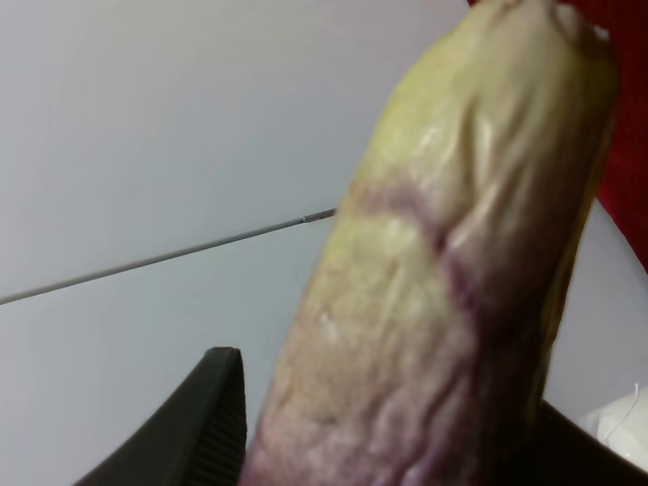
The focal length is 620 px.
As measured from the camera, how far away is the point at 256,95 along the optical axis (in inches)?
16.40

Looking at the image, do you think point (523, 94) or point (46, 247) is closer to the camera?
point (523, 94)

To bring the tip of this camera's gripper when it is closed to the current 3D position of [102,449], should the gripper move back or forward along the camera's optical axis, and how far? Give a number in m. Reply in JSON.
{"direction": "forward", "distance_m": 0.204}

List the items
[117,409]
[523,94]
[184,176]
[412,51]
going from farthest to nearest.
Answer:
1. [412,51]
2. [184,176]
3. [117,409]
4. [523,94]

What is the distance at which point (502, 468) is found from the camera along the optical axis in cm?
7.6

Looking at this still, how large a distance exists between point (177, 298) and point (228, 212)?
6.2cm

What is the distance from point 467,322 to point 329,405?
0.02 m

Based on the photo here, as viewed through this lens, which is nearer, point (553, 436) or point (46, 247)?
point (553, 436)

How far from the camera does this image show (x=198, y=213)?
37.9 cm

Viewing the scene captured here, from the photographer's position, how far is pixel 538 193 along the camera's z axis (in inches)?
2.82

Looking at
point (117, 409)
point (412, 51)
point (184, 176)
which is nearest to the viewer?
point (117, 409)

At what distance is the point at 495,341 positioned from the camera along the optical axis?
73 mm

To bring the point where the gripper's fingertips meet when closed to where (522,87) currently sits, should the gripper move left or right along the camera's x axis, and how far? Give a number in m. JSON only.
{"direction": "right", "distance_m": 0.019}

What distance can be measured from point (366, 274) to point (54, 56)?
39.1 centimetres

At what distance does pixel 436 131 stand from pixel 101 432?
1.006 ft

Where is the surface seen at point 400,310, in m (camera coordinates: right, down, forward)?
(0.009, 0.008, 0.074)

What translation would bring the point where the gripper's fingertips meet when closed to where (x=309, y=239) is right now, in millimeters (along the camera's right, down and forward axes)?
(-15, -31, 266)

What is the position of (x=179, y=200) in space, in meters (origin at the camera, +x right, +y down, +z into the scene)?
(-0.090, -0.027, 0.380)

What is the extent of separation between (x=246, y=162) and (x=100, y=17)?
0.14 meters

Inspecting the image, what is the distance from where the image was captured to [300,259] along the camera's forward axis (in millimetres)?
381

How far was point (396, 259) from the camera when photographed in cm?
7.4

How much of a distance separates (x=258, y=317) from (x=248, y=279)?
0.93 inches

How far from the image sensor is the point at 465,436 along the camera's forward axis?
7.4cm

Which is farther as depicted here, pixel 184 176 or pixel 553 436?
pixel 184 176

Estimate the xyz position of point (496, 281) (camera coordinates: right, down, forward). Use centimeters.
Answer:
(2.0, 0.4, 7.2)

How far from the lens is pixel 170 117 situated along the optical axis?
1.309 ft

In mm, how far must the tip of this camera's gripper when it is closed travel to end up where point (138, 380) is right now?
248
